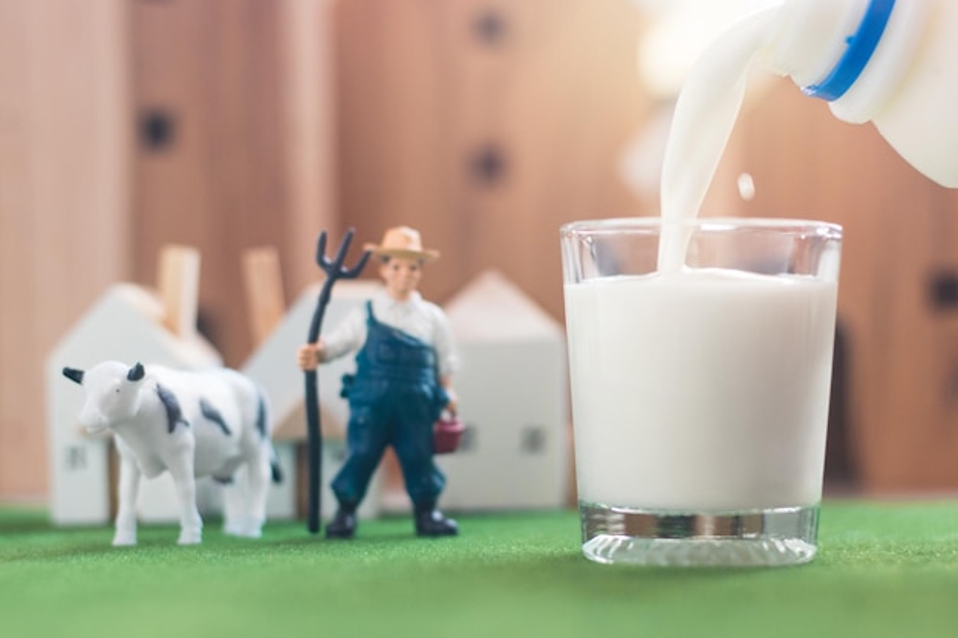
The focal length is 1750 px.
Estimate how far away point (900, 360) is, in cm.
69.8
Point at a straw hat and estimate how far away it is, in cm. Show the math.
Location: (403, 245)
Endpoints: (368, 244), (438, 251)
Span in the image = sqrt((438 - 368)**2 + (251 - 244)**2) = 70 px
Physical span ~ 2.1 cm
Distance = focal length * physical span / span in the image = 1750 * 2.1 / 70 = 52.5 cm
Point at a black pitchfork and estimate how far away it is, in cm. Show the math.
Location: (311, 375)
Endpoints: (308, 528), (351, 228)
Span in the image = sqrt((351 - 308)**2 + (528 - 228)**2) = 303 px
Physical span ~ 8.9 cm
Distance = focal length * physical span / span in the image = 1750 * 8.9 / 303 = 51.4 cm
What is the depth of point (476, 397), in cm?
60.8
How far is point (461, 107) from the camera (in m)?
0.701
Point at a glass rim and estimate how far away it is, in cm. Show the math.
Location: (700, 225)
Endpoints: (562, 225), (840, 228)
Span in the image = sqrt((840 - 562)**2 + (228 - 225)**2) = 278 px
Physical span ~ 7.0 cm
Distance = focal length * physical span / span in the image = 1750 * 7.0 / 278 = 44.1 cm
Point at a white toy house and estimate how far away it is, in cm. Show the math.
Location: (123, 341)
Endpoints: (68, 522), (172, 247)
Span in the image = sqrt((172 - 68)**2 + (522 - 247)**2) = 294 px
Physical span ~ 9.9 cm
Distance = focal length * physical span / span in the image = 1750 * 9.9 / 294 = 58.9 cm
